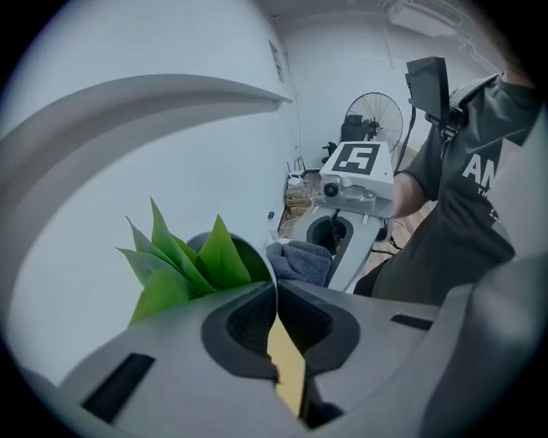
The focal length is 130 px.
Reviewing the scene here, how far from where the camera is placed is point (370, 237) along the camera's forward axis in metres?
0.114

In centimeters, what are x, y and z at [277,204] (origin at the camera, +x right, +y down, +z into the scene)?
(3.9, -16.5, 156.1)

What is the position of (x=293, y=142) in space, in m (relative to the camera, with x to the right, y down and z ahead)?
(0.330, -1.352, 2.085)

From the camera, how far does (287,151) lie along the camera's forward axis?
1.913 m

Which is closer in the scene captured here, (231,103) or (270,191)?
(231,103)

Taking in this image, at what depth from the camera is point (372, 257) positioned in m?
1.111

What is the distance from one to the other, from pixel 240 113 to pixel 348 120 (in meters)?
2.014

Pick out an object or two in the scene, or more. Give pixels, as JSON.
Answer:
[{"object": "fan", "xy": [374, 115]}]

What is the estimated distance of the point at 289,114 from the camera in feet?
6.246

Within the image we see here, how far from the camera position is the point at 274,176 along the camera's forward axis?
1426mm

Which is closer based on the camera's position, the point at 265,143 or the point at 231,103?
the point at 231,103

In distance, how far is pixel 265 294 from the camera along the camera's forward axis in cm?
8.7

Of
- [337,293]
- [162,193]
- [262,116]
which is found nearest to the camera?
[337,293]

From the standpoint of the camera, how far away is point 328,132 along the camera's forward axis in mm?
1947

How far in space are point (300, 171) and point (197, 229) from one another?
173.1 centimetres

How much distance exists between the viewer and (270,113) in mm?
1247

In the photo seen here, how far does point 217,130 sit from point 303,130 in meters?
2.001

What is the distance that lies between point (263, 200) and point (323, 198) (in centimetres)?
103.8
